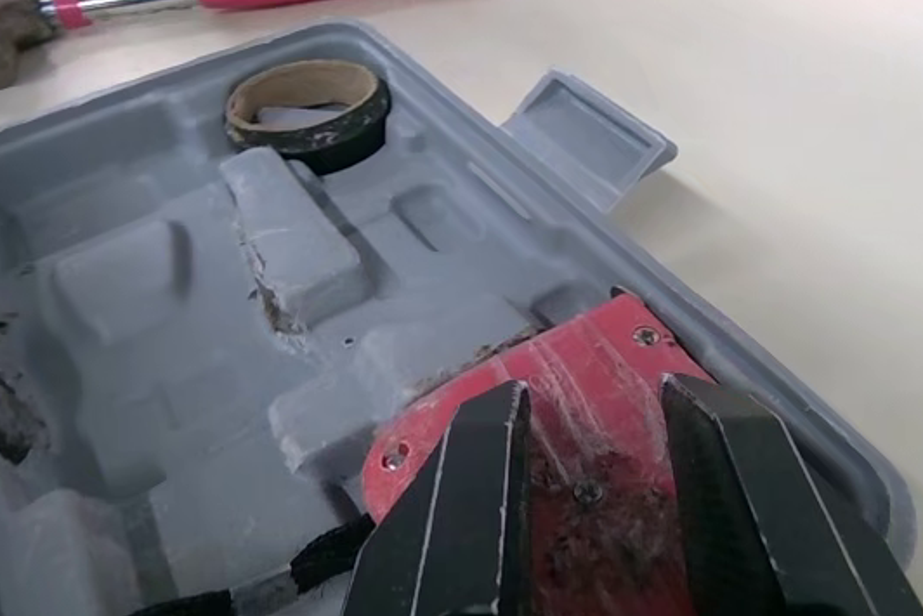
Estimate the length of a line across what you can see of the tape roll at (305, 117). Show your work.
Real size ≈ 3.9 cm
Edges: (226, 117), (386, 117)
Size in pixels = 386 − 226 = 160 px
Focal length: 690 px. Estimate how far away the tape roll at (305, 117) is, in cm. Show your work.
Depth = focal length × real size ÷ size in pixels = 690 × 3.9 ÷ 160 = 16.8 cm
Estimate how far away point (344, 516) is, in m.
0.110
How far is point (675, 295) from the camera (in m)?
0.121
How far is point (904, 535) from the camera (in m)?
0.091
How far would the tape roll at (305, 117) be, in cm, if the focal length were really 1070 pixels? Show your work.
Depth = focal length × real size ÷ size in pixels = 1070 × 3.9 ÷ 160 = 26.1 cm
